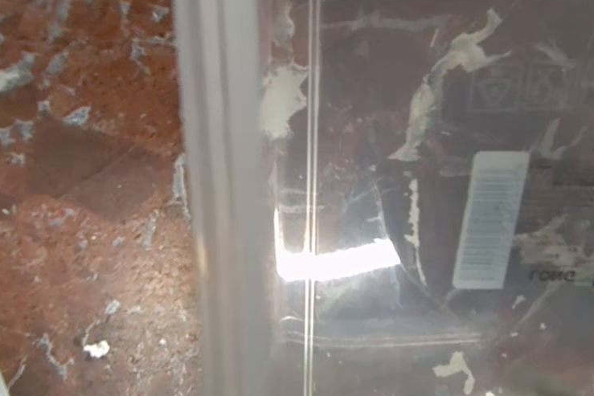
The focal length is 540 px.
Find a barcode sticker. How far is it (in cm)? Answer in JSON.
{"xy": [498, 173], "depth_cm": 14.9}
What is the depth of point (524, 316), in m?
0.168
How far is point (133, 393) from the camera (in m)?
0.152
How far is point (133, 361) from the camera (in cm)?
14.9
